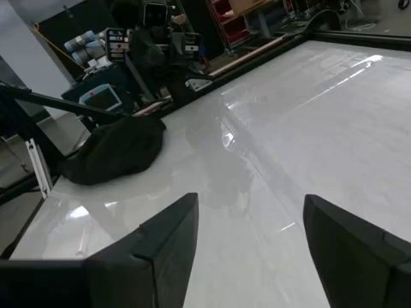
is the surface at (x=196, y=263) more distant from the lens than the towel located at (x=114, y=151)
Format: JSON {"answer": false}
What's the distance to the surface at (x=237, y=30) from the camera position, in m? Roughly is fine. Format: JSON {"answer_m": 3.21}
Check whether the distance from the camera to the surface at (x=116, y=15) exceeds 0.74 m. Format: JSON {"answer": false}
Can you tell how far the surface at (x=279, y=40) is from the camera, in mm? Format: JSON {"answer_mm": 757}
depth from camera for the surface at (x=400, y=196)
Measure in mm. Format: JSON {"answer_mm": 221}
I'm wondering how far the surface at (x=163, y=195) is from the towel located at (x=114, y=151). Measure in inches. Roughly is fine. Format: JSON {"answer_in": 6}
